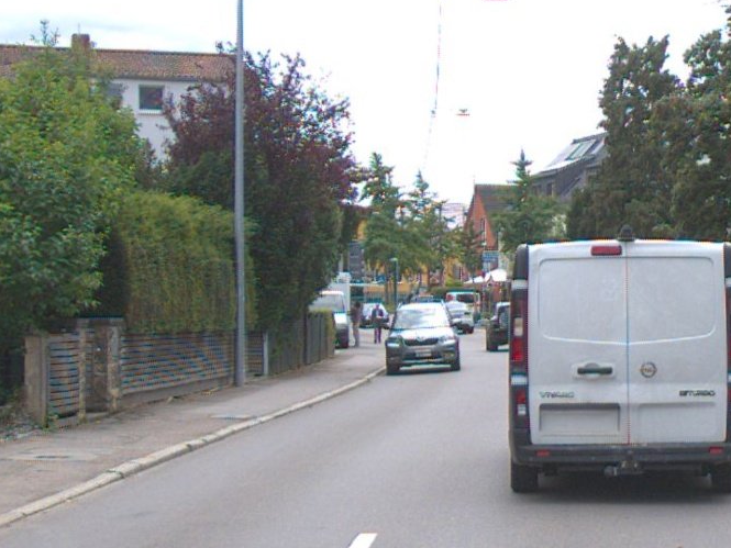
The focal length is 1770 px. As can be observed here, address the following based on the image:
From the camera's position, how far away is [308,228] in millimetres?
39389

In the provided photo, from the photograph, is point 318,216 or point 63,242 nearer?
point 63,242

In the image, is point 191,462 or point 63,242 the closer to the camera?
point 191,462

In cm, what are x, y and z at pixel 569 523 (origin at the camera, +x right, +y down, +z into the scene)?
(143, 168, 1243)

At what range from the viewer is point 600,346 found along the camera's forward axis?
13.1 meters

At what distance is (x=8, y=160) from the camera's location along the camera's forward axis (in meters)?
22.0

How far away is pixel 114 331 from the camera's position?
24715 millimetres

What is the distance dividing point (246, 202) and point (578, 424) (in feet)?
70.5

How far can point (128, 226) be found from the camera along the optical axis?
26.0m

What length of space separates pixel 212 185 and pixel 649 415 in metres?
26.2

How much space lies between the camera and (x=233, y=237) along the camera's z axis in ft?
111

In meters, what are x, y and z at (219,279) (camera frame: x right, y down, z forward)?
(-2.51, 0.10, 31.49)

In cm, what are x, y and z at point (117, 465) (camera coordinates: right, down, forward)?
(-243, 180, 1806)

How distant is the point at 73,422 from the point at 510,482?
29.5 ft

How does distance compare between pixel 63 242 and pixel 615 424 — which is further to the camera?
pixel 63 242

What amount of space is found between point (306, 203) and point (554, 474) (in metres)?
25.7

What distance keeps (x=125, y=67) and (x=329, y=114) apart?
25.1 metres

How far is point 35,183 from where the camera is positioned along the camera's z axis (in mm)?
22057

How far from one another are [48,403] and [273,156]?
712 inches

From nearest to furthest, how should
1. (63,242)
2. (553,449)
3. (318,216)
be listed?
(553,449), (63,242), (318,216)

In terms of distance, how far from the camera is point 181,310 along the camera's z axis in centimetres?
2850

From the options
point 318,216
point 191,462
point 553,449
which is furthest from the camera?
point 318,216

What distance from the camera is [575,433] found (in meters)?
13.1
